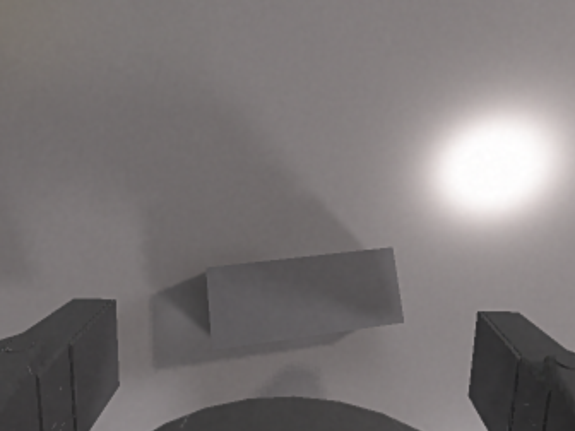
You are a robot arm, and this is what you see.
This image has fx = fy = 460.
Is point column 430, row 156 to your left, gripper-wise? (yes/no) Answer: No
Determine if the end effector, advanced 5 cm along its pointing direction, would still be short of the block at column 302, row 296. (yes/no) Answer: No
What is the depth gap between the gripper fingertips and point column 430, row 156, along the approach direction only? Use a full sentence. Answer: For the fingertips to be even with point column 430, row 156, the arm must advance 7.4 cm.
